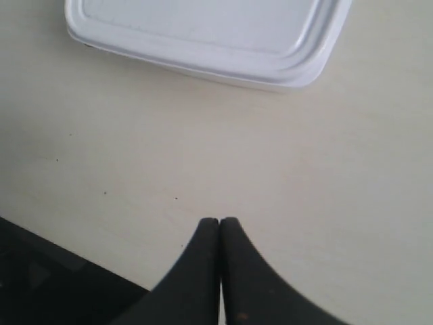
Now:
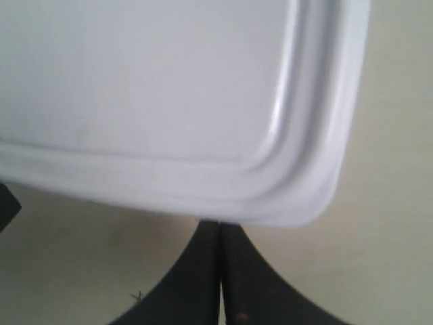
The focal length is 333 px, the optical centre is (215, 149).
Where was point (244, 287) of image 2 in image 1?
on the gripper
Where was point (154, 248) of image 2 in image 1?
out of view
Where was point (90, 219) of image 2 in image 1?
out of view
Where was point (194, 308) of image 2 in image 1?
on the gripper
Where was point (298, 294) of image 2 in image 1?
on the gripper
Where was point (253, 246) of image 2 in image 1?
on the gripper
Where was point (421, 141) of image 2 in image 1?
out of view
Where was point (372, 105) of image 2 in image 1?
out of view
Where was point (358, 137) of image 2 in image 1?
out of view
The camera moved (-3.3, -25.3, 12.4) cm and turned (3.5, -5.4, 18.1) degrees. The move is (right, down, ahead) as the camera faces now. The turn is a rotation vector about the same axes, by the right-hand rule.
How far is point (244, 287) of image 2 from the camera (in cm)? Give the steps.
In image 1: it moves with the camera, so can't triangulate
Depth: about 7.4 cm
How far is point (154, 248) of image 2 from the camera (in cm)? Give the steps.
In image 1: out of view, so can't triangulate
Depth: about 18.8 cm
